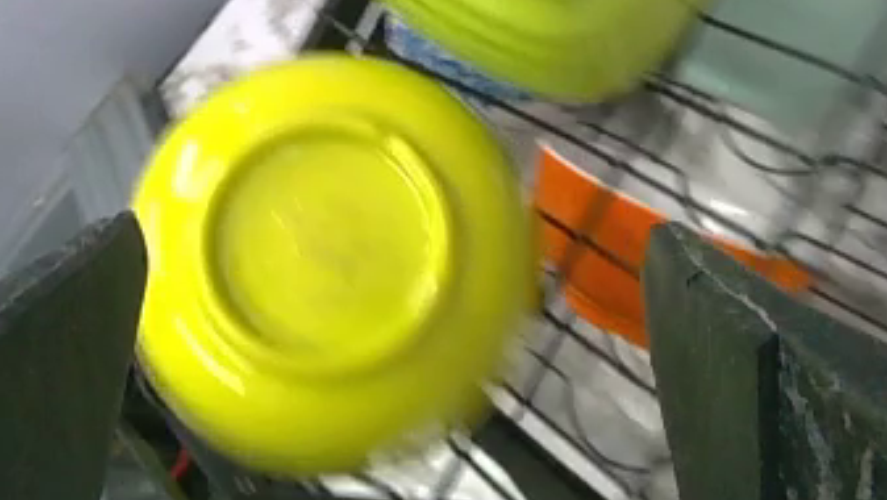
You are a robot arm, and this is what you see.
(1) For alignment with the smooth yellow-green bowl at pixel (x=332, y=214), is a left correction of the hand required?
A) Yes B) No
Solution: A
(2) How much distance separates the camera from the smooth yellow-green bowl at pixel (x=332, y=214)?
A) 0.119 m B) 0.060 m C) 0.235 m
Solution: C
